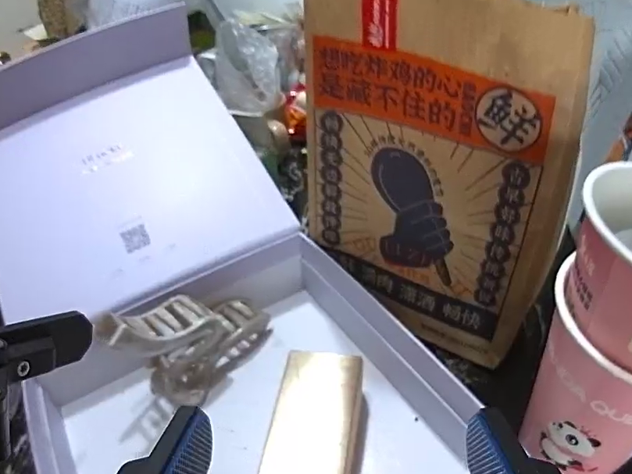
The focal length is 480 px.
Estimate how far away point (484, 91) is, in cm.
20.8
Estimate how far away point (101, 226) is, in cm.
31.3
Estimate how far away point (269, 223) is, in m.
0.34
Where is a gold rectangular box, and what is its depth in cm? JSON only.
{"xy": [308, 469], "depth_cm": 22.8}
